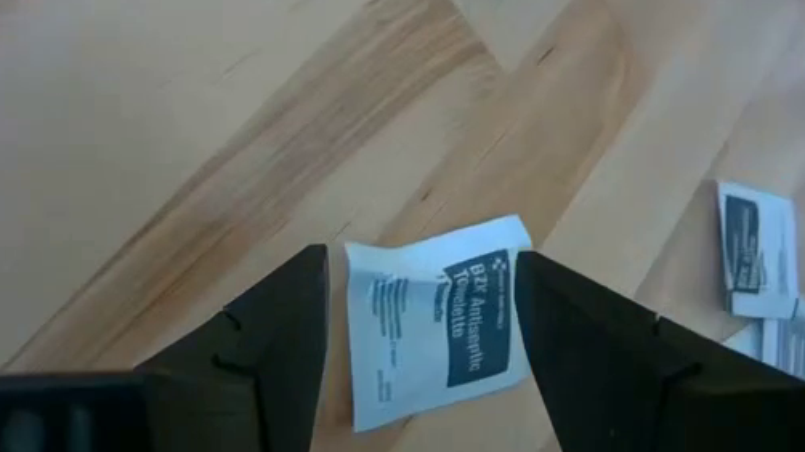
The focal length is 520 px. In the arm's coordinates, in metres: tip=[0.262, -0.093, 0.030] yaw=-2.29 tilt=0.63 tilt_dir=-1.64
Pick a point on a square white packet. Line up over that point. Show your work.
Square white packet: pixel (436, 319)
Where the gripper would land: (370, 258)
Gap right in the picture: about 0.019 m
Gap up in the picture: about -0.018 m
Picture right, in the arm's axes = (cos(yaw), sin(yaw)) = (cos(-2.29), sin(-2.29)) = (-0.659, -0.752)
Picture up, in the arm's axes = (-sin(yaw), cos(yaw)) = (0.752, -0.659)
Move = gap right * picture right + gap up * picture up = 0.019 * (-0.659, -0.752) + (-0.018) * (0.752, -0.659) = (-0.026, -0.002) m
Target = tip + move = (0.262, -0.093) + (-0.026, -0.002) = (0.236, -0.095) m
Length of the move = sqrt((-0.026)^2 + (-0.002)^2) = 0.026 m
Lined up to begin with (within 0.02 m)? 0.026 >= 0.02, so no
